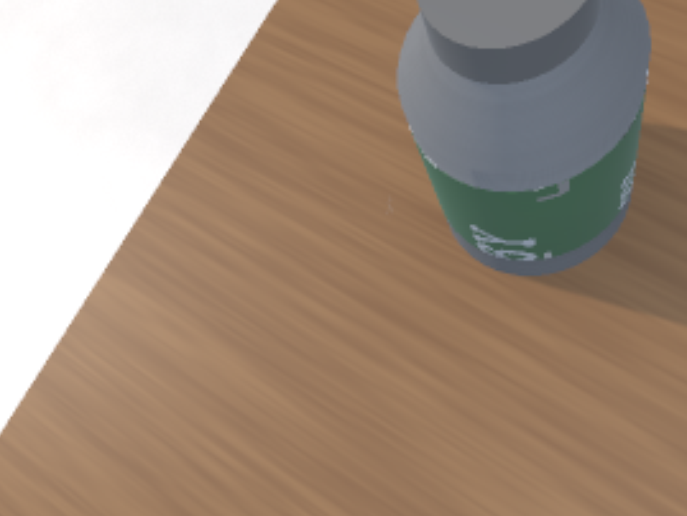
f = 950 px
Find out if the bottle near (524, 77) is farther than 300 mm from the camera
no

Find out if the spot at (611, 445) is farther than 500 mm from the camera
no

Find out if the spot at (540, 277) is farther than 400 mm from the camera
no

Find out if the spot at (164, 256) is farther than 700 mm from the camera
no

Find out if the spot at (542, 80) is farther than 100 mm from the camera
yes

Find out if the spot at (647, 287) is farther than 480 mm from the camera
no

